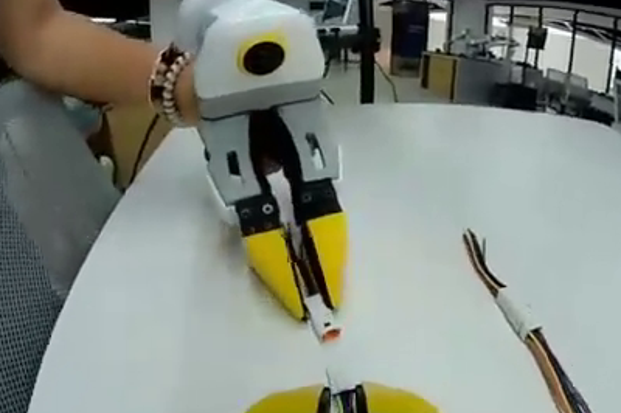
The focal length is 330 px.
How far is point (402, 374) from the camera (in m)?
0.14
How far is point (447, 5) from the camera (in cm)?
480.7
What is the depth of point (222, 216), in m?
0.25
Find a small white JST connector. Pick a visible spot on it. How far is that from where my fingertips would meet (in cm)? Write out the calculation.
Where the fingertips would meet: pixel (363, 376), depth ≈ 12.8 cm
Small white JST connector: pixel (322, 322), depth ≈ 16.1 cm
Ahead = object depth - fingertip depth = 16.1 - 12.8 = 3.3 cm
Right of the fingertips ≈ -1.8 cm
Down from the fingertips ≈ -1.6 cm
Total distance = √(ahead² + right² + down²) = √(3.3² + (-1.8)² + (-1.6)²) = 4.1 cm
